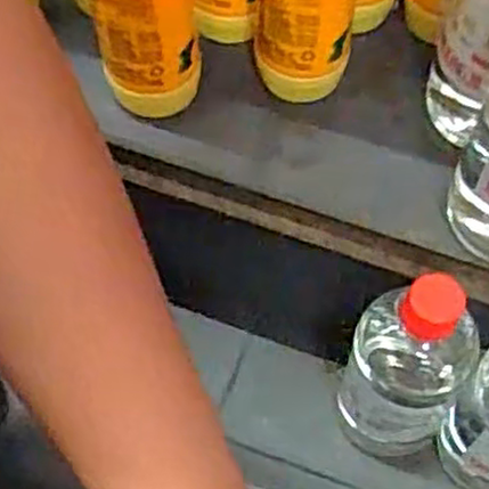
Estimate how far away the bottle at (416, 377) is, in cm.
49.3
